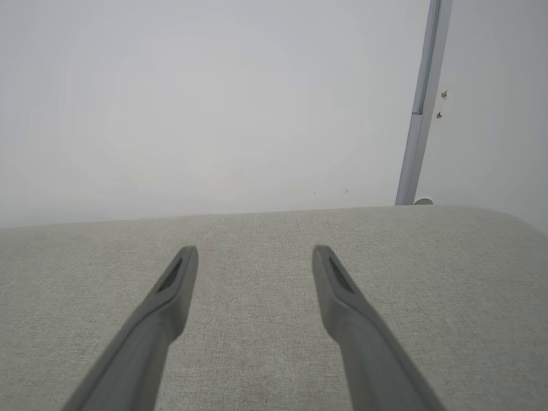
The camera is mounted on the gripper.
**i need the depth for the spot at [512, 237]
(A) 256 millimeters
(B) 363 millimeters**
B

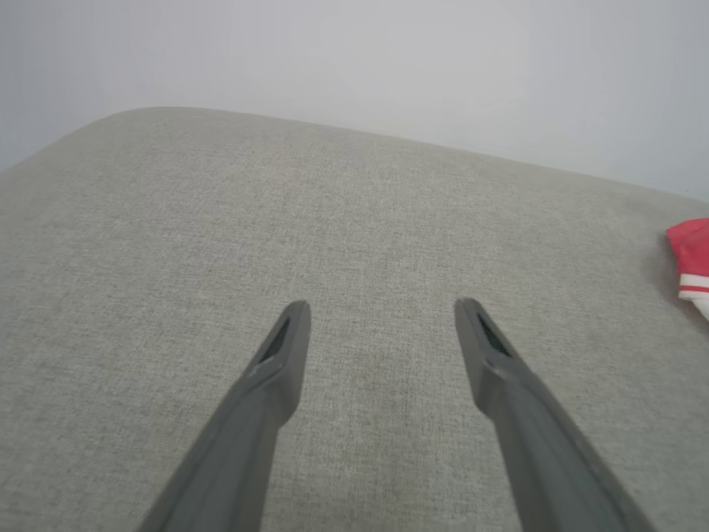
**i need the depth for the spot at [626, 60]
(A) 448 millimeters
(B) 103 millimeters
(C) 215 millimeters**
A

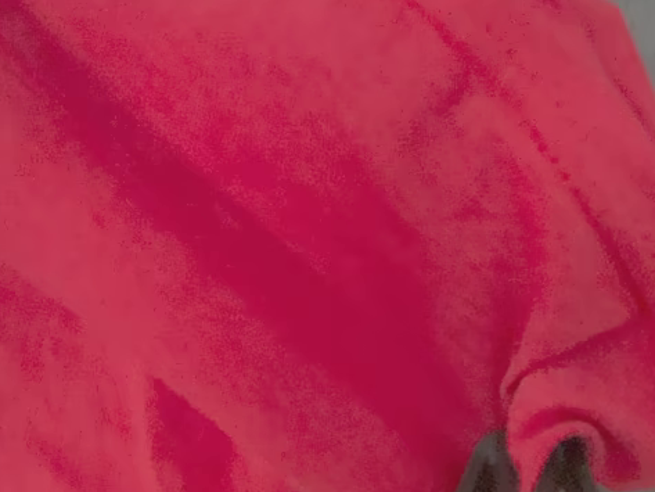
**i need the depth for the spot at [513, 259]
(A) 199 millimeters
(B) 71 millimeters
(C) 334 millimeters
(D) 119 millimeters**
D

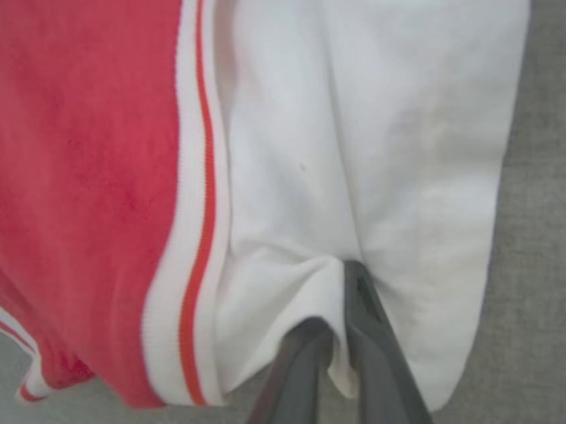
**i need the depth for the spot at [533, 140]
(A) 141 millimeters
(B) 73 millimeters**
B

